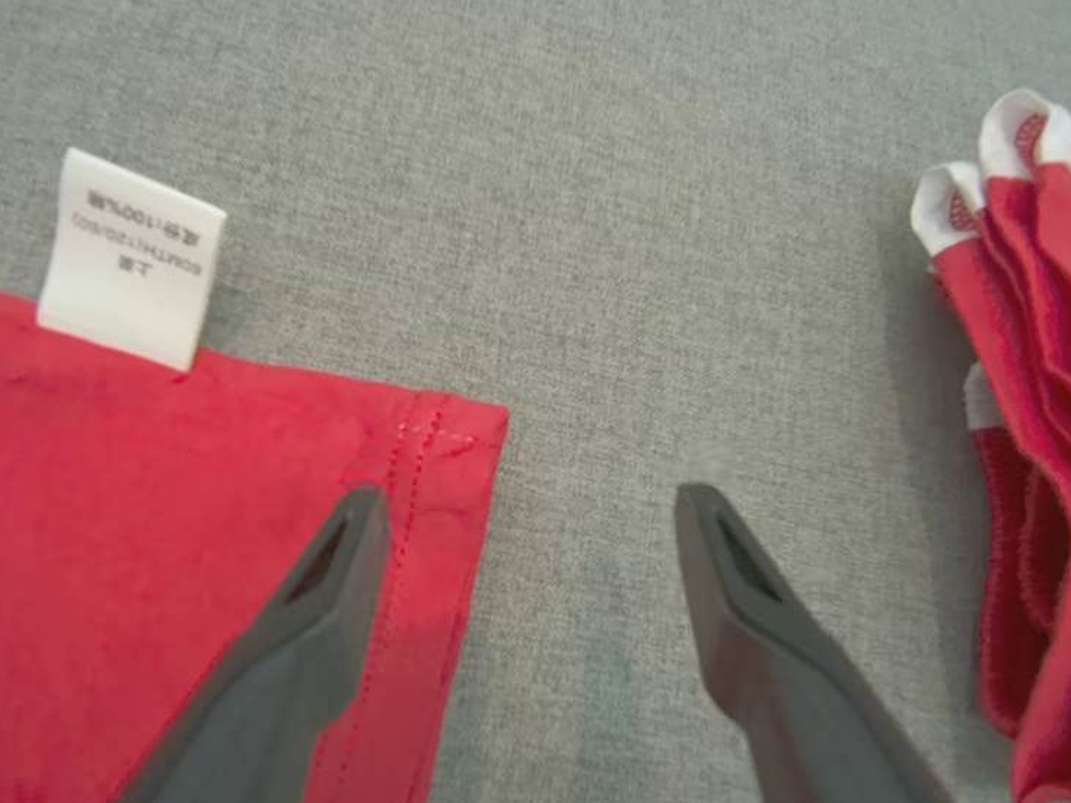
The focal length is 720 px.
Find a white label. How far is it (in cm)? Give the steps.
Position in the image: (131, 260)
Edge pixels: (54, 235), (212, 287)
Apparent size = sqrt((212 - 54)**2 + (287 - 235)**2) = 166 px
True size ~ 2.7 cm
Depth = focal length * true size / apparent size = 720 * 2.7 / 166 = 11.7 cm
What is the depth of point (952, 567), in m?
0.170
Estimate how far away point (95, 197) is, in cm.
11.5
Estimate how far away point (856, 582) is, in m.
0.163
